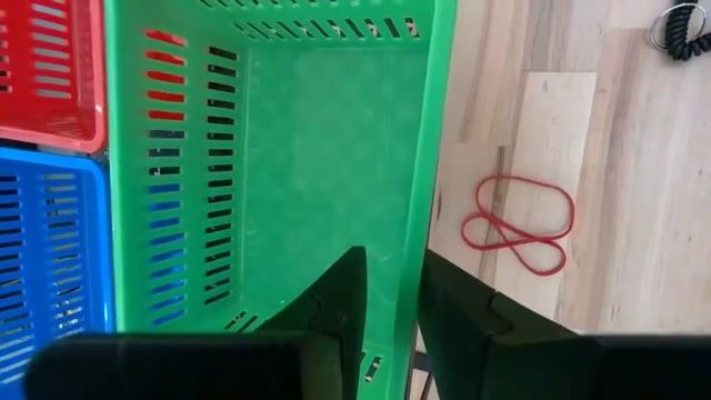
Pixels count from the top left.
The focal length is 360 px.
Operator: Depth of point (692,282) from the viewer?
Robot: Approx. 22.5 cm
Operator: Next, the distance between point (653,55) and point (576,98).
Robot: Approx. 4.6 cm
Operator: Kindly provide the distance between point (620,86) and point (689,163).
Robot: Approx. 6.2 cm
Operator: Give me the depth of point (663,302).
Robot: Approx. 23.2 cm
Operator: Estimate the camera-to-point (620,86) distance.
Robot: Approx. 22.5 cm
